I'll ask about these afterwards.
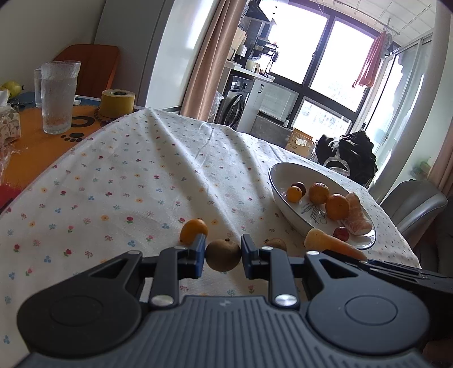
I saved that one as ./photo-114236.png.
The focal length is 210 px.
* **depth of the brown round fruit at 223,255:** 12.5 cm
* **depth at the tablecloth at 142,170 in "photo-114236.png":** 27.1 cm
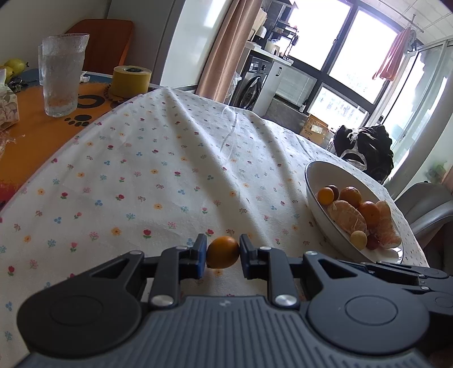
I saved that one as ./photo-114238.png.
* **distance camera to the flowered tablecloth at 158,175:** 21.7 cm
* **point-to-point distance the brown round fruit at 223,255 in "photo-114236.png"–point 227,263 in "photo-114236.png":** 0.6 cm
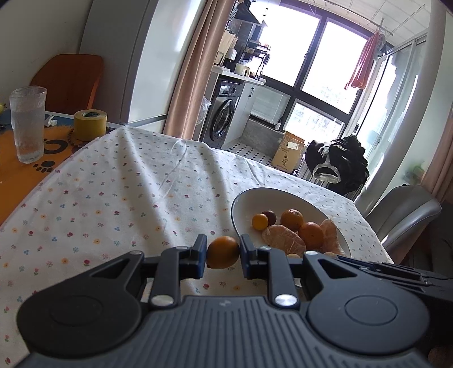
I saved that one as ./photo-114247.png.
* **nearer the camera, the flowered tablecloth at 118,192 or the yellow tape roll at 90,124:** the flowered tablecloth
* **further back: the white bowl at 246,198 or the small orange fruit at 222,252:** the white bowl
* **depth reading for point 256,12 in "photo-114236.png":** 154.4 cm
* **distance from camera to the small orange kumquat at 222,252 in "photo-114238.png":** 13.2 cm
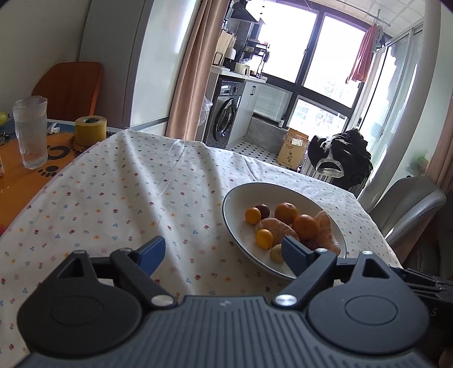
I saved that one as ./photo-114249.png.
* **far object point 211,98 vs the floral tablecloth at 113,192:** point 211,98
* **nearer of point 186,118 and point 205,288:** point 205,288
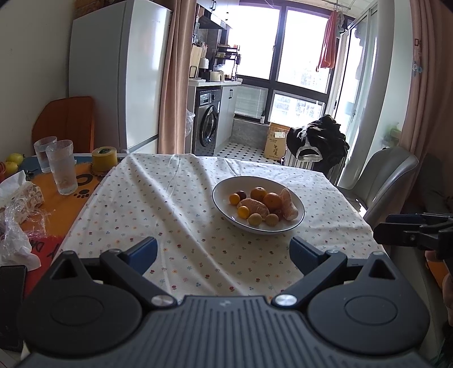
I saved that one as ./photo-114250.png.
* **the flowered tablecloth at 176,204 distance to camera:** 46.5 cm
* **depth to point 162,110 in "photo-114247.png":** 109.3 cm
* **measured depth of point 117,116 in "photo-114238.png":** 26.2 cm
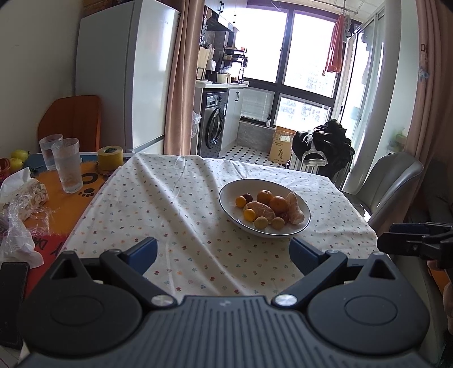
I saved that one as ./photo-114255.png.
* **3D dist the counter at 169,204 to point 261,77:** 285.1 cm
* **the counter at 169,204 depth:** 44.3 cm
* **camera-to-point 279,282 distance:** 32.1 cm
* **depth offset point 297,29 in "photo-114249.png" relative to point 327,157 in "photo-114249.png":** 92.6 cm
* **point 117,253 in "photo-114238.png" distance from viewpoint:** 14.0 cm
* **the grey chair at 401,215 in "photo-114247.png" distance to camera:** 87.0 cm
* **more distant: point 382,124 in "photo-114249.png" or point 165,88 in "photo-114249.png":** point 382,124 in "photo-114249.png"
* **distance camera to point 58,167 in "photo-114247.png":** 26.3 cm
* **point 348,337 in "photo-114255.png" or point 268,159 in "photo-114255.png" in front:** point 348,337 in "photo-114255.png"
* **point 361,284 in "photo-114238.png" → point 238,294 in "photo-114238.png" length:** 11.3 cm
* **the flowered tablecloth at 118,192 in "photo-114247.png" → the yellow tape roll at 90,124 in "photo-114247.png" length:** 20.3 cm
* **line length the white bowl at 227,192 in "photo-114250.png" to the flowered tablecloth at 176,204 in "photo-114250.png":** 12.2 cm
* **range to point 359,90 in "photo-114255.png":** 163.9 cm
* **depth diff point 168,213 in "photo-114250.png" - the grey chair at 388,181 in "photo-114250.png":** -47.3 cm
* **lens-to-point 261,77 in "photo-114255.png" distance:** 269.2 cm
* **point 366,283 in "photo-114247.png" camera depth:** 5.9 cm
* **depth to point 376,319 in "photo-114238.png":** 4.1 cm
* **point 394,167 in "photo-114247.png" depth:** 100.7 cm
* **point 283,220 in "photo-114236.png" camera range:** 28.1 cm
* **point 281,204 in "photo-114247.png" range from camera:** 36.4 cm
